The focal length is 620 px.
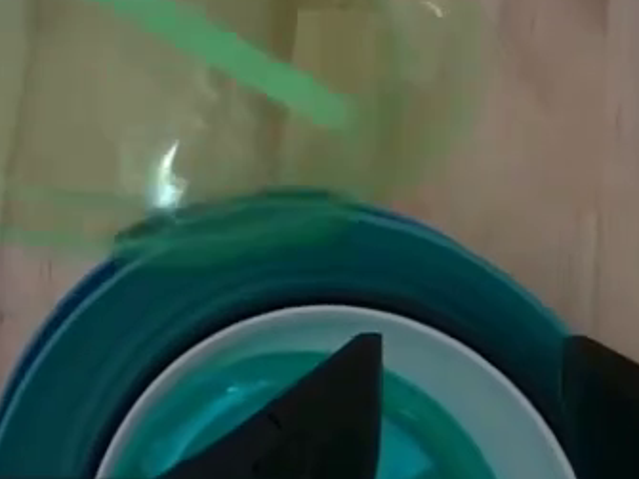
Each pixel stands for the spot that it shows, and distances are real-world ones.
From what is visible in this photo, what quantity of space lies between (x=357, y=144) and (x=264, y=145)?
0.142ft

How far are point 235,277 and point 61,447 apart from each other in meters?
0.096

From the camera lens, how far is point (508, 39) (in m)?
0.261

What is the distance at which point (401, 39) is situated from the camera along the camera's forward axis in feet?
0.906

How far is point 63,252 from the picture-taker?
31.2 centimetres

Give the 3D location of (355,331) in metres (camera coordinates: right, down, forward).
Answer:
(0.014, 0.034, 0.227)

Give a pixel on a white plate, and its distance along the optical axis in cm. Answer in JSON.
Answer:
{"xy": [525, 464], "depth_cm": 20.3}

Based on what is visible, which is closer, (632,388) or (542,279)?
(632,388)

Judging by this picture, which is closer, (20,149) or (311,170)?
(311,170)

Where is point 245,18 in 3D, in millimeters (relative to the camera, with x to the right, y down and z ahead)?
(-33, -103, 301)

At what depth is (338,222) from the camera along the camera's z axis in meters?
0.231

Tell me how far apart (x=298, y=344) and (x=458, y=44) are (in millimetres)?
146

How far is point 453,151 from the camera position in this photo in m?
0.262

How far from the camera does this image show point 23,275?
31.7 cm

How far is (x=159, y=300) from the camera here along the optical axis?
0.257 metres

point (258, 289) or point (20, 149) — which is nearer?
point (258, 289)

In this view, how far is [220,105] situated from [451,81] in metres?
0.107

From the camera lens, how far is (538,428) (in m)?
0.202

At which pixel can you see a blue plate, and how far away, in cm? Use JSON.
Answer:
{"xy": [439, 273], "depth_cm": 22.3}
